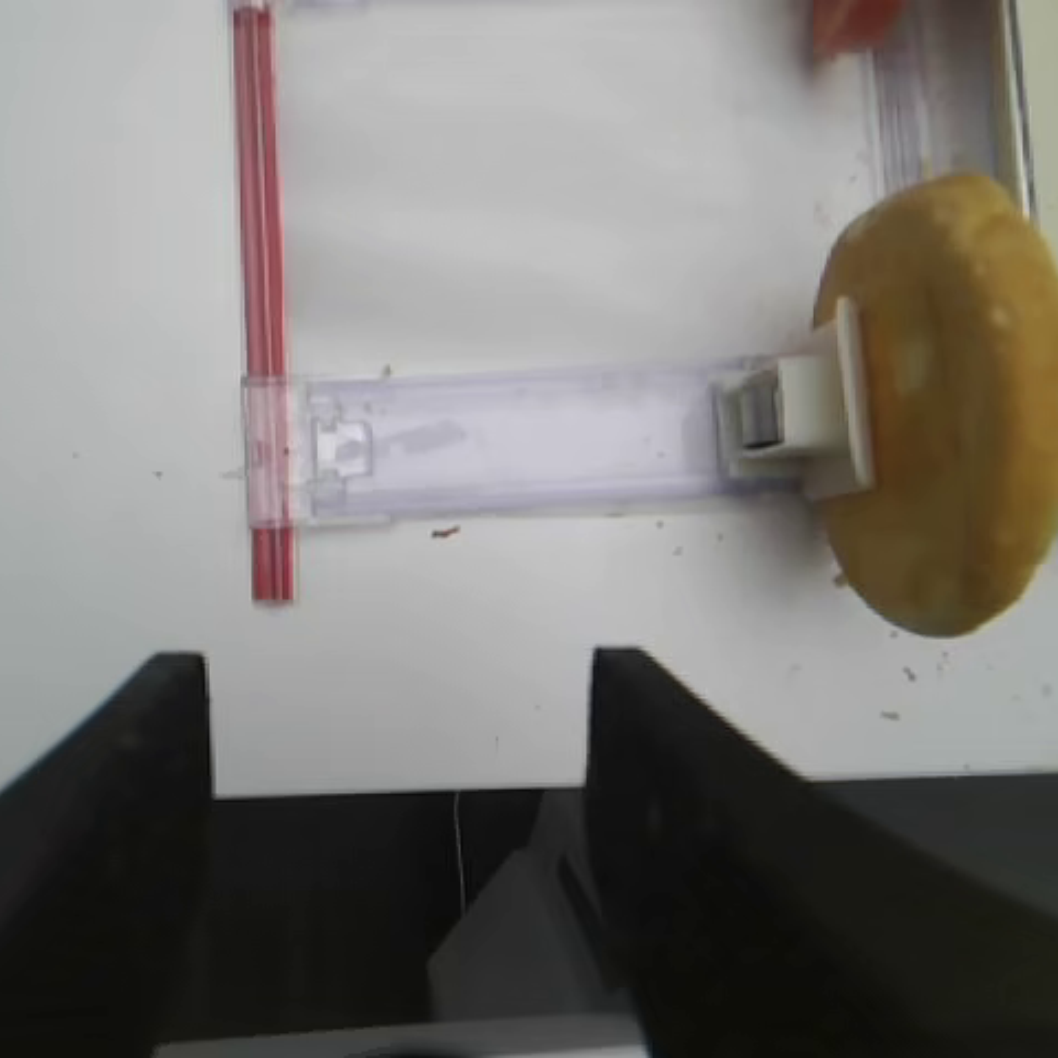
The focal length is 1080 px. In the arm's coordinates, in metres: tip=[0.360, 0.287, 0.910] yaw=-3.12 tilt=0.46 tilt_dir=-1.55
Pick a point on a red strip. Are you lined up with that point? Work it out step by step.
Red strip: pixel (254, 89)
Spot straight below the gripper: (393, 643)
Offset right in the picture ≈ -0.035 m
Offset up in the picture ≈ 0.145 m
Picture right, in the arm's axes = (cos(yaw), sin(yaw)) = (cos(-3.12), sin(-3.12)) = (-1.000, -0.022)
Picture up, in the arm's axes = (-sin(yaw), cos(yaw)) = (0.022, -1.000)
Move = offset right × picture right + offset up × picture up = -0.035 × (-1.000, -0.022) + 0.145 × (0.022, -1.000) = (0.038, -0.144) m
Target = tip + move = (0.360, 0.287) + (0.038, -0.144) = (0.398, 0.143) m
Distance to move = √(0.038² + (-0.144)²) = 0.149 m
Lined up (within 0.02 m)? 0.149 ≥ 0.02, so no
